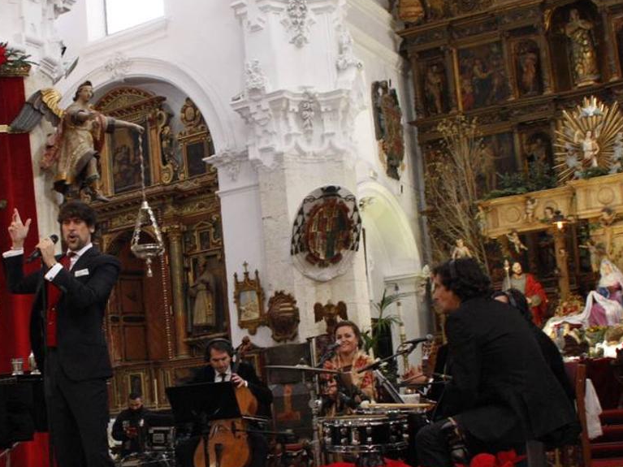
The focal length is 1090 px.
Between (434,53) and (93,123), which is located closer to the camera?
(93,123)

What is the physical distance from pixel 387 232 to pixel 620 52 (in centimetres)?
599

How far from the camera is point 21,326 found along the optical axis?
984cm

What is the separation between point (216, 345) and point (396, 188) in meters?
14.4

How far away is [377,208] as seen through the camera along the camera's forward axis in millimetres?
21956

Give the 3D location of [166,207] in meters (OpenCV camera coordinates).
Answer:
(-2.87, -0.52, 21.55)

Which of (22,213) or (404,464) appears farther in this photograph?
(22,213)

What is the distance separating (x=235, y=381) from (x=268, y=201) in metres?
10.0

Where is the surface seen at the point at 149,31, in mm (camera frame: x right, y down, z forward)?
(-3099, -3859, 20766)

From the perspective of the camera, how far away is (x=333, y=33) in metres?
18.3

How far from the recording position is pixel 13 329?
9800mm

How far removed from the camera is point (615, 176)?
21.1 metres

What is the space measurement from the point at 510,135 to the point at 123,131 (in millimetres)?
8174

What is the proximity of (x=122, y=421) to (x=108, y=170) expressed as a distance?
8.24m

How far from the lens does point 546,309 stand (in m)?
20.8

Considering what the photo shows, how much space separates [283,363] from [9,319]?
796cm

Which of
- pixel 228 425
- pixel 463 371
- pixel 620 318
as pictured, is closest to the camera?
pixel 463 371

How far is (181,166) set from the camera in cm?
2140

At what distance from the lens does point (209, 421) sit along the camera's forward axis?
801 centimetres

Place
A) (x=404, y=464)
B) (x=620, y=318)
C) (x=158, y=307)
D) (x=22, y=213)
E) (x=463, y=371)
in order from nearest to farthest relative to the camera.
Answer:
(x=404, y=464) → (x=463, y=371) → (x=22, y=213) → (x=620, y=318) → (x=158, y=307)

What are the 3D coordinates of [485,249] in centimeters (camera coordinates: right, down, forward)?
(347, 33, 2218)

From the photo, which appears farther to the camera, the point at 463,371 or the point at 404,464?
the point at 463,371

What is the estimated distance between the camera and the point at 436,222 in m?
22.9
